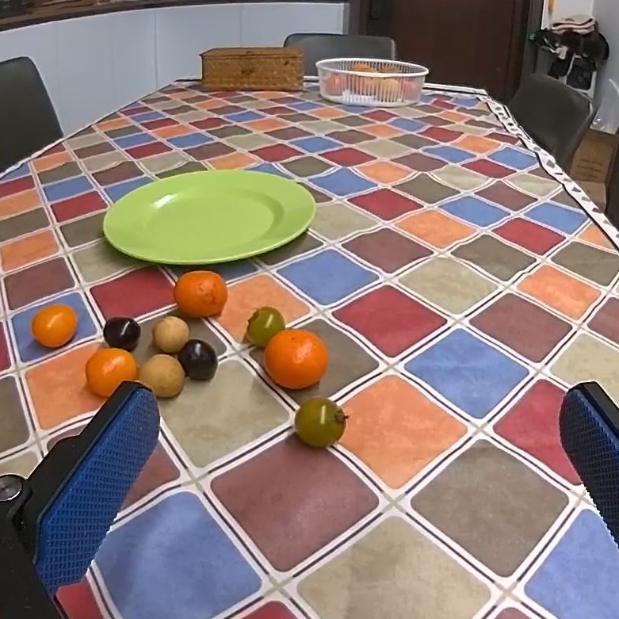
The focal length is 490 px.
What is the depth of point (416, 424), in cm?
27.7
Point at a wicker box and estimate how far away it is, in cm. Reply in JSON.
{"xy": [227, 66], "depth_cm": 110.9}
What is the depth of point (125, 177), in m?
0.602
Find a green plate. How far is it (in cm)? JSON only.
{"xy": [209, 217], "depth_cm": 49.7}
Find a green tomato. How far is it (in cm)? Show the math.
Pixel: (319, 421)
Edges: (299, 407), (339, 437)
Size in the image = √((339 - 299)² + (437 - 407)²) = 50 px
Real size ≈ 2.7 cm
Depth = focal length × real size / size in the image = 490 × 2.7 / 50 = 26.5 cm
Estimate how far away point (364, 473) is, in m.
0.243
